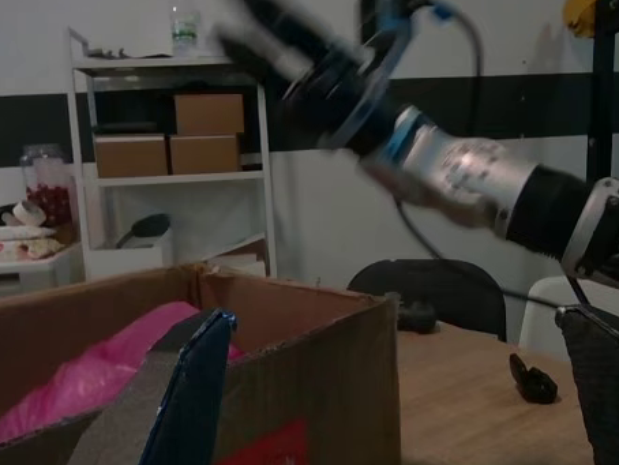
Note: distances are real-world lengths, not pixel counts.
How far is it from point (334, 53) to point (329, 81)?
0.83 inches

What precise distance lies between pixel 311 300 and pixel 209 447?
1.196ft

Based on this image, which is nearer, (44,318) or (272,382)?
(272,382)

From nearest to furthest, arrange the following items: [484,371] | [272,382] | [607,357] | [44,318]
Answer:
[607,357] → [272,382] → [44,318] → [484,371]

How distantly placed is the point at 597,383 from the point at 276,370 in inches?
9.67

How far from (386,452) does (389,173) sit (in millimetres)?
212

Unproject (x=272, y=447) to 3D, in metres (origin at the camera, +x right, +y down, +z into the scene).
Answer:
(-0.022, 0.128, 0.326)

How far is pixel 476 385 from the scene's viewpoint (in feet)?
2.10

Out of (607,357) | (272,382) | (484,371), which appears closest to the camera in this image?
(607,357)

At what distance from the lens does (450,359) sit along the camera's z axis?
0.73 m

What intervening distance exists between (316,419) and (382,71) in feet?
0.76

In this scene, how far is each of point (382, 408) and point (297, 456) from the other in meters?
0.09

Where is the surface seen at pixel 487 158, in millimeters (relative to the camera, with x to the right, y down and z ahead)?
(118, -49, 365)

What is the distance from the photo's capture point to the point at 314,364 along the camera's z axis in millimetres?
345

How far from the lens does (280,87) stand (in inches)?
15.99

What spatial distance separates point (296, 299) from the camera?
470 millimetres

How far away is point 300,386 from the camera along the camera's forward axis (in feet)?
1.11

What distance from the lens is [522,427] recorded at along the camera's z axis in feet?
1.76

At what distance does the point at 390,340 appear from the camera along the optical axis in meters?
0.41

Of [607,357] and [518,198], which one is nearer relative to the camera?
[607,357]

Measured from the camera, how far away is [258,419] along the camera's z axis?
0.32 metres

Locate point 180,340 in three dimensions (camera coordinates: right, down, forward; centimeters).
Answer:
(-2.1, 1.7, 9.0)
